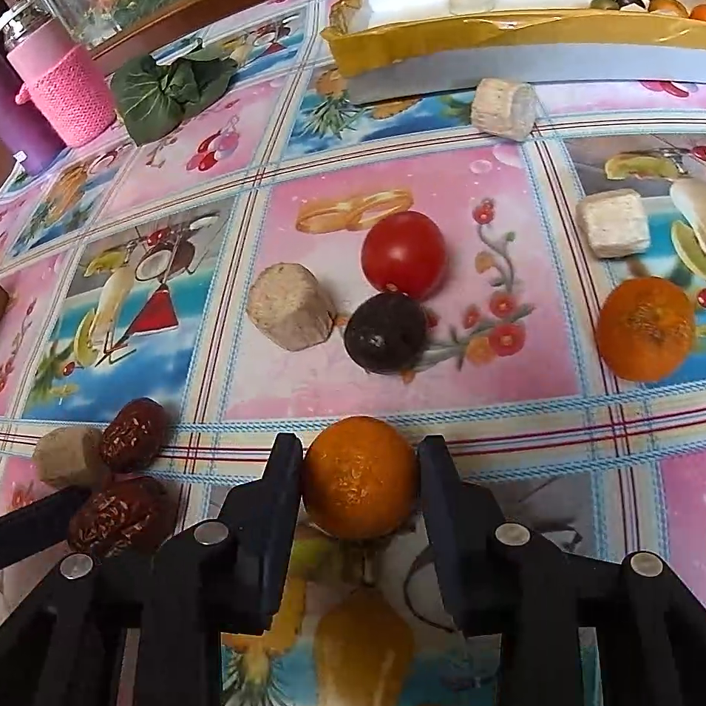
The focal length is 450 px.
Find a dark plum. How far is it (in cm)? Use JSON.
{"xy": [387, 333], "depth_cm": 13.8}
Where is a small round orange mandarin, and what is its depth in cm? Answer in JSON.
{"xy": [359, 477], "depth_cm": 10.9}
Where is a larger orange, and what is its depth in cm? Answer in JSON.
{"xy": [645, 329], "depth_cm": 10.4}
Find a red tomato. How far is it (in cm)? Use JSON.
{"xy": [405, 253], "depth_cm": 14.6}
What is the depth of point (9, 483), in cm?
17.7
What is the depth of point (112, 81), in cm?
30.3
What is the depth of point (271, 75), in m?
0.323
